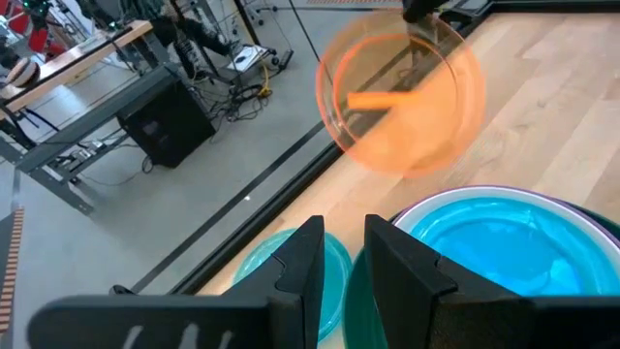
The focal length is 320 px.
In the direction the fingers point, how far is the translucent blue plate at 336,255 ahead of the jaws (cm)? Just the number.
23.3
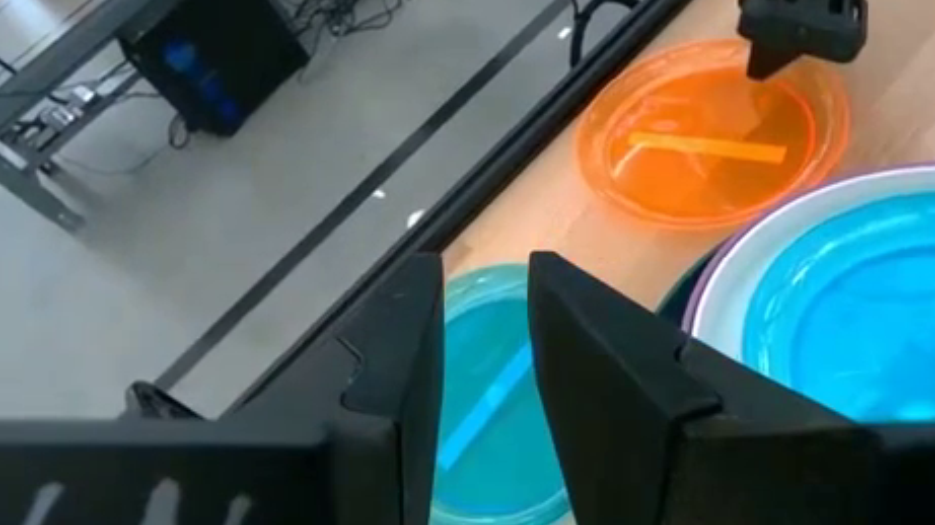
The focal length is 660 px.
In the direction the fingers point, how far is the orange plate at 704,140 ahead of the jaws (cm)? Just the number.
30.6
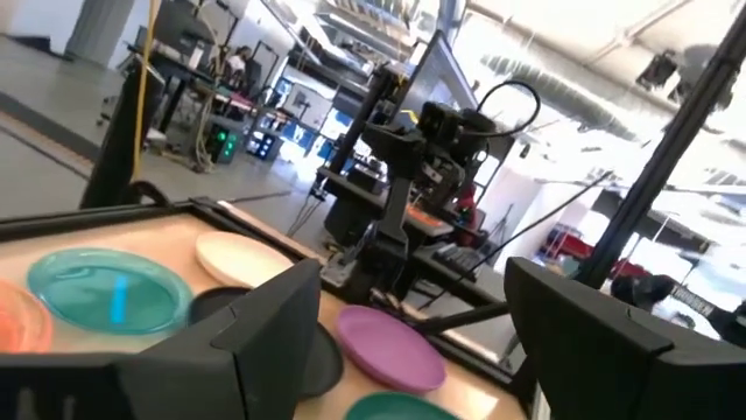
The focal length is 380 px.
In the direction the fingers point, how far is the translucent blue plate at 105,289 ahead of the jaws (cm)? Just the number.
26.6
